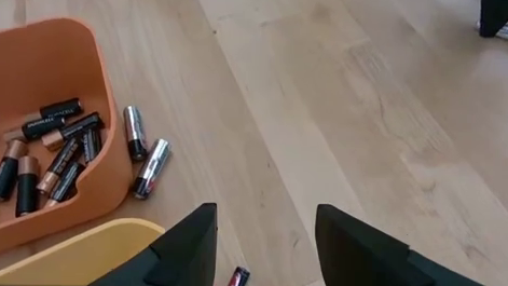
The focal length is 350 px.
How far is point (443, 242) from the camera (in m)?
0.238
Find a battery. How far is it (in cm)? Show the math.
Pixel: (143, 184)
Edge pixels: (137, 198), (165, 141)
Apparent size = √((165 - 137)² + (198 - 141)²) = 64 px
Actual size ≈ 5.2 cm
Depth = focal length · actual size / apparent size = 350 · 5.2 / 64 = 28.4 cm
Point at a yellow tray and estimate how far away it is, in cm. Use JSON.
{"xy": [67, 266], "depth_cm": 17.8}
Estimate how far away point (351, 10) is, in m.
0.365
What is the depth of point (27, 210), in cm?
25.3
